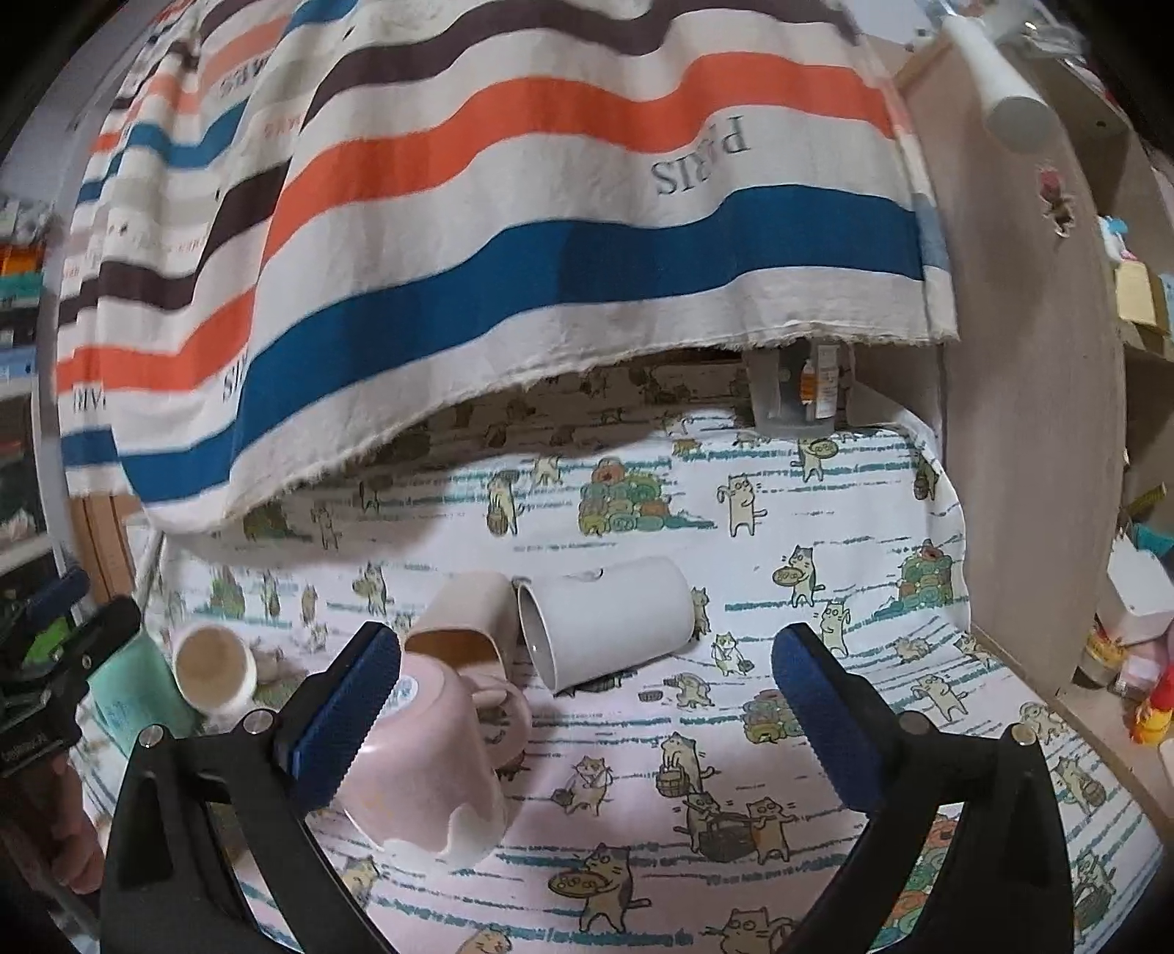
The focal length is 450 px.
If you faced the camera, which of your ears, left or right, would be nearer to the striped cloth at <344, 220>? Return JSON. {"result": "right"}
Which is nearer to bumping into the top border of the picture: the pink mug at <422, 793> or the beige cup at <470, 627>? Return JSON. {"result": "the beige cup"}
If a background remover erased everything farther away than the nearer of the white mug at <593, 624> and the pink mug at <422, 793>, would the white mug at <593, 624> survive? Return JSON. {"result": "no"}
